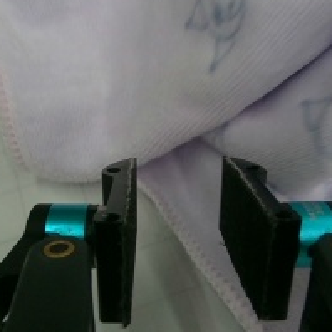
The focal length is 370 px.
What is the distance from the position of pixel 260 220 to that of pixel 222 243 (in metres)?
0.052

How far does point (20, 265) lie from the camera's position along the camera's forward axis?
71 millimetres

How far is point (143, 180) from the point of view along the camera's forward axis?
5.27 inches

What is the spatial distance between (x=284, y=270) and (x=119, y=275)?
0.034m

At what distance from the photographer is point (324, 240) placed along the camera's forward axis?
0.073 m

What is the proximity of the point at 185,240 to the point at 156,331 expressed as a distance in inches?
1.28

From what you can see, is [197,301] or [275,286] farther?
[197,301]

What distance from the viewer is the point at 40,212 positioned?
8.2 cm

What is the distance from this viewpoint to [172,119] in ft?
0.433

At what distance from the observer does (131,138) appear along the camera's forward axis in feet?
0.458

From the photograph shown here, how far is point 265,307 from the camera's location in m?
0.076

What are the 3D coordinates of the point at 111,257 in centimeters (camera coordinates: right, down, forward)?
(-1.1, 1.9, 7.3)

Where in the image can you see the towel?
[139, 68]

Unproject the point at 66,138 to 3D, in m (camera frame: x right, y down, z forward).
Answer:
(-0.040, -0.011, 0.143)

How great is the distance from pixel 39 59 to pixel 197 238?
0.104 metres

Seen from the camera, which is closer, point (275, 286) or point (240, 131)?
point (275, 286)

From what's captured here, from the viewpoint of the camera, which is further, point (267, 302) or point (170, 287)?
point (170, 287)

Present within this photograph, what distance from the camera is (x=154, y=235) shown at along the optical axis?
0.135m
